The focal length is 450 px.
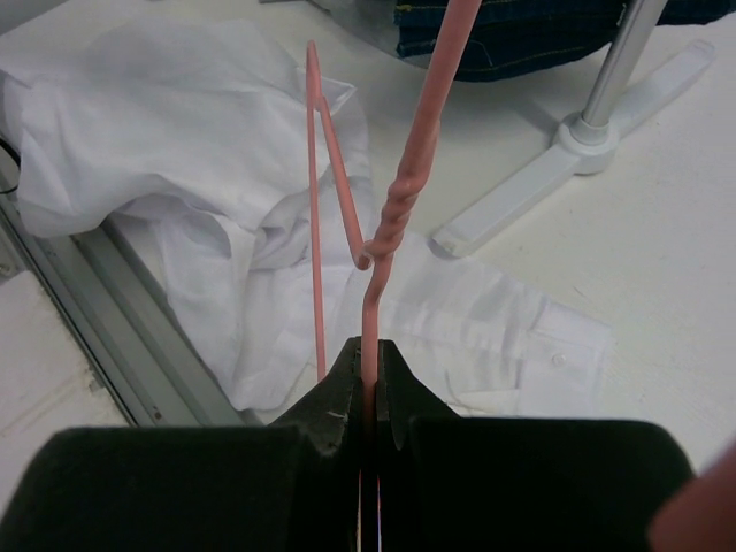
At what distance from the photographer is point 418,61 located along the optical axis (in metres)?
0.498

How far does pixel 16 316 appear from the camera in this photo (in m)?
0.396

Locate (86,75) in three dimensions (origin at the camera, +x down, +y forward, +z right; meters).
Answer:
(-0.177, 0.388, -0.249)

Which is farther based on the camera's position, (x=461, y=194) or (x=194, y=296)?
(x=461, y=194)

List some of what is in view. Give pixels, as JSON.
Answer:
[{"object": "hanger", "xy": [392, 205]}]

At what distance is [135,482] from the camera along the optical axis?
0.032 m

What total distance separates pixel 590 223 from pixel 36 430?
0.503 metres

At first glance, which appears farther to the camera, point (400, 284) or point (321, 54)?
point (321, 54)

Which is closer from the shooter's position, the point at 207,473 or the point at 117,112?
the point at 207,473

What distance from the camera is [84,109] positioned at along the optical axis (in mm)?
365

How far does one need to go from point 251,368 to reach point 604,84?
0.375 meters

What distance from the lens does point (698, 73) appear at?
466mm

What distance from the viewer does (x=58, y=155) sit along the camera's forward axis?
372mm

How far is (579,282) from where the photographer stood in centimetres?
39.2

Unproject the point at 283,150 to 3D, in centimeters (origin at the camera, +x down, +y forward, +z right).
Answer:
(-9.6, 33.7, -6.7)

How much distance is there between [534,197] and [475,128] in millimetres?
105

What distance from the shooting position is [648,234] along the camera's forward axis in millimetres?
407

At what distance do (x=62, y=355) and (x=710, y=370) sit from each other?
0.534 m
